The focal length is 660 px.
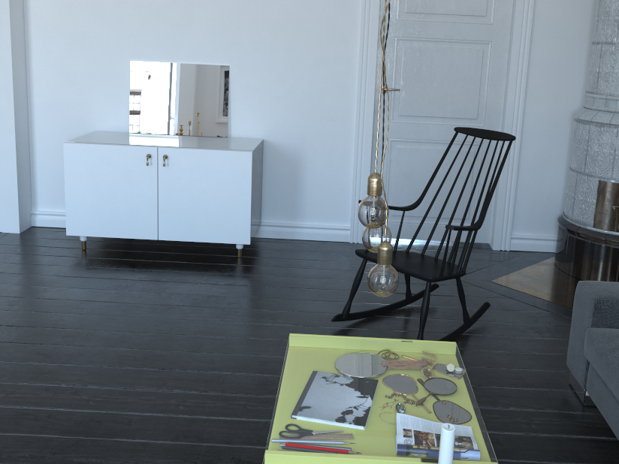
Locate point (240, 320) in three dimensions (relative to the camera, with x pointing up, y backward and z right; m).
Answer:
(-0.45, -3.51, -0.35)

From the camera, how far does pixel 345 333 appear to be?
339 centimetres

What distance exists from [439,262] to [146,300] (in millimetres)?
1605

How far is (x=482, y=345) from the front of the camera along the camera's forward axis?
330cm

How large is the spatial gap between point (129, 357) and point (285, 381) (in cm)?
674

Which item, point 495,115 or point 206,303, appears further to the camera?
point 495,115

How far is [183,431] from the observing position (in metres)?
2.55

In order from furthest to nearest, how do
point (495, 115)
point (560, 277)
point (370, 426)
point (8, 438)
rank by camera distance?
point (370, 426)
point (495, 115)
point (560, 277)
point (8, 438)

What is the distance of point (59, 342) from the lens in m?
3.21

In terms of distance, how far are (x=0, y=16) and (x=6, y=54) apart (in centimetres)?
25

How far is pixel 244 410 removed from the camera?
2.70 m

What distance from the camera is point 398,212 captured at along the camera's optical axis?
485 centimetres

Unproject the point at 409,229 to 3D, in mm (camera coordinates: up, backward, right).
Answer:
(20, -4883, 736)

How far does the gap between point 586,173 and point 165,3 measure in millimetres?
3027

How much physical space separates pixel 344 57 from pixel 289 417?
648 centimetres

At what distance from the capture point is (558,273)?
4.35m

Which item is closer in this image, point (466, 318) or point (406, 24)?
point (466, 318)

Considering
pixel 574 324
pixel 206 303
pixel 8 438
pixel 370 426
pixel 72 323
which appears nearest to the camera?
pixel 8 438

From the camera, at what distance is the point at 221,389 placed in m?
2.85

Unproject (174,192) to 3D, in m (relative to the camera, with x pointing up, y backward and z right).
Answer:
(0.26, -4.27, -0.86)

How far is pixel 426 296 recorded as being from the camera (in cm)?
312

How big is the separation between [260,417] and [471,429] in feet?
29.1

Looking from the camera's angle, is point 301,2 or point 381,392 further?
point 381,392
